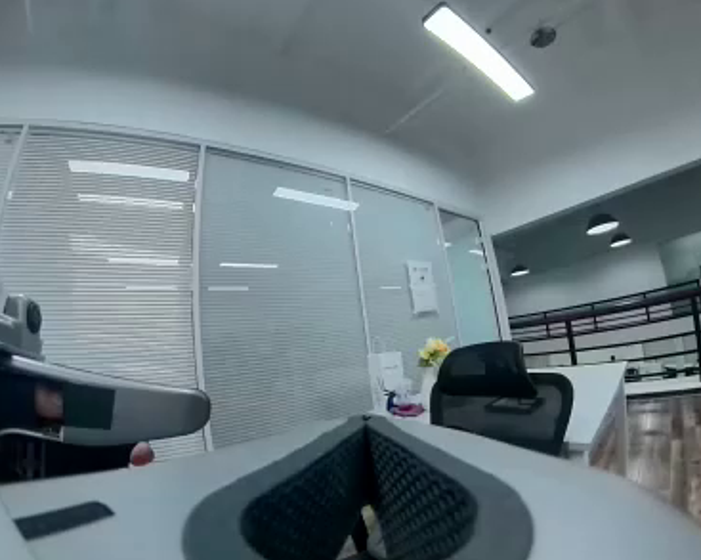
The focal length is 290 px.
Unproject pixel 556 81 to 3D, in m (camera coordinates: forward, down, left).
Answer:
(2.394, -2.250, -2.272)

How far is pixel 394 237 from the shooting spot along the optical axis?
245.9 centimetres

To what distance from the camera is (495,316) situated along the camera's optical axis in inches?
126.17

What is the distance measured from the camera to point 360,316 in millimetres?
2053

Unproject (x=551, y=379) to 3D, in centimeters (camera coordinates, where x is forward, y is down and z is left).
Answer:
(70.3, 29.1, -58.0)

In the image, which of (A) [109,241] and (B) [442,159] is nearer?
(A) [109,241]

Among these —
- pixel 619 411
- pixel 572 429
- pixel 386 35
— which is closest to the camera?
pixel 572 429

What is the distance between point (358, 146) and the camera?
2.488 meters

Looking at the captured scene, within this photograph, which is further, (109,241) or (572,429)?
(109,241)

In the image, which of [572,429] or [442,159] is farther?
[442,159]

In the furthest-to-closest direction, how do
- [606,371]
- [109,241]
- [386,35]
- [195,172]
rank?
1. [386,35]
2. [195,172]
3. [109,241]
4. [606,371]

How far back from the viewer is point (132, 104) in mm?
1448

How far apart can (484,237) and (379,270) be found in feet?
6.389

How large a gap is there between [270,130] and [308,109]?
19.38 inches

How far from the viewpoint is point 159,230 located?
1411mm

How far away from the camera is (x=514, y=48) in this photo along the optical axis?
2.138 metres

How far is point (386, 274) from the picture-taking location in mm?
2304

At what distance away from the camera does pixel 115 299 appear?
3.976 ft

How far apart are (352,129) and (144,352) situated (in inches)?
94.37

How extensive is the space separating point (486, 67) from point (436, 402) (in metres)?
2.242

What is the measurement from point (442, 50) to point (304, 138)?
157.1 centimetres

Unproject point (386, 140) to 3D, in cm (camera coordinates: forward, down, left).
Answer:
(275.6, -142.5, -35.8)

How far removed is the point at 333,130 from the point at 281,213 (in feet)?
3.357
